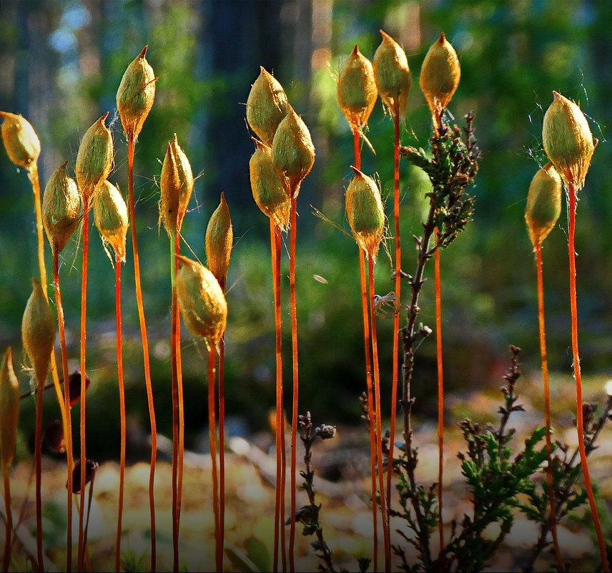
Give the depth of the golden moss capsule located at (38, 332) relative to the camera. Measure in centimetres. approximately 8.3 cm
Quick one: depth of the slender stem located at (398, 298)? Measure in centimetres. approximately 9.2 cm
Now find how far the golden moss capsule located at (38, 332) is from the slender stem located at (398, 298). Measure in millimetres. approximately 35 mm
